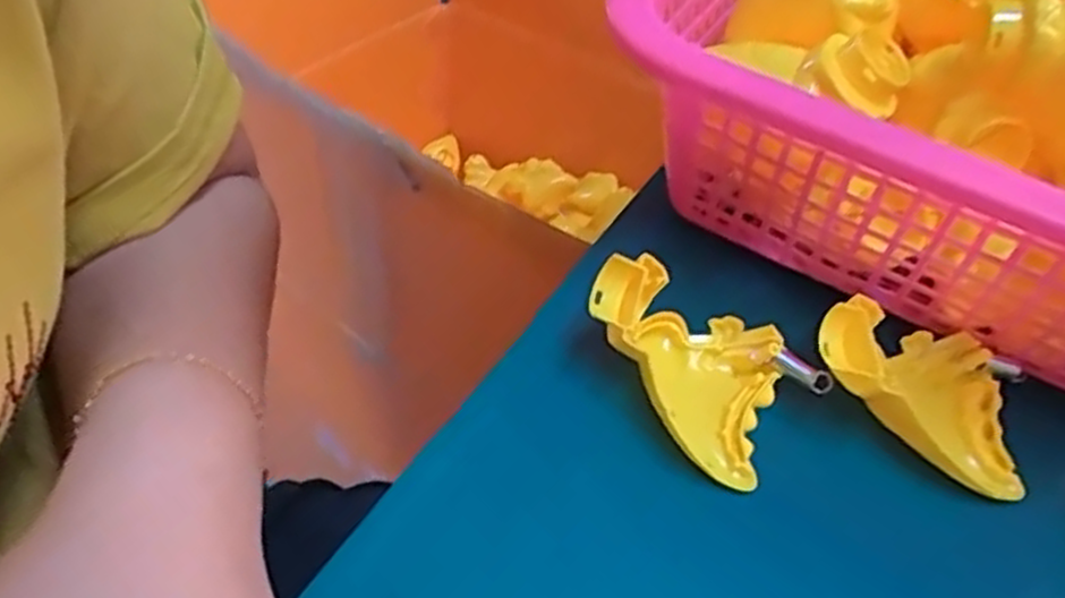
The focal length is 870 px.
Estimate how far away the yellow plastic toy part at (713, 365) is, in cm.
28.2
